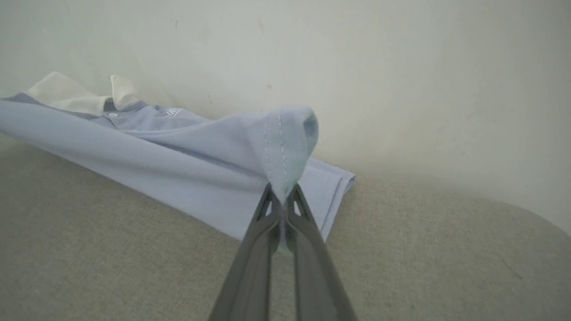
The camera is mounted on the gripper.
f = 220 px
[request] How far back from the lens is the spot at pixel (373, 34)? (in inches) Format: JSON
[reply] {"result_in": 11}
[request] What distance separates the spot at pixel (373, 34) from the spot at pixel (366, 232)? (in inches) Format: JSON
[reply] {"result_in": 10}
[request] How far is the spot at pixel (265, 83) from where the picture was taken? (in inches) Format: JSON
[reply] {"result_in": 15}
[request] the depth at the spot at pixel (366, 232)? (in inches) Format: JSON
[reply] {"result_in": 9}
